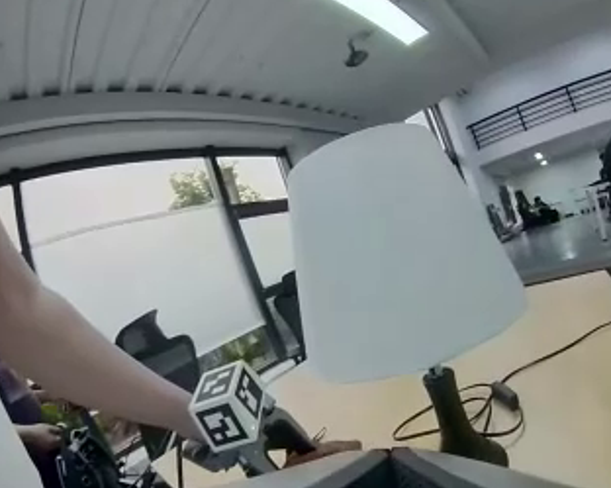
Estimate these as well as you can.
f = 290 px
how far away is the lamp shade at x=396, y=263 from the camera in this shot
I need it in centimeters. I'd estimate 18.0 centimeters.
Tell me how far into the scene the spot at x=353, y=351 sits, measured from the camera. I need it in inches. Somewhere near 7.1 inches.
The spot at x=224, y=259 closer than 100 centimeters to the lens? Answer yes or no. no
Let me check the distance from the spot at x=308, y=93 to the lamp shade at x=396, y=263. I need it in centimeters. I get 343.0 centimeters.
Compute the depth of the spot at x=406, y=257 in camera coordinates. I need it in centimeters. Roughly 18.0 centimeters.
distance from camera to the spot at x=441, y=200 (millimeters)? It's about 194 millimeters away.
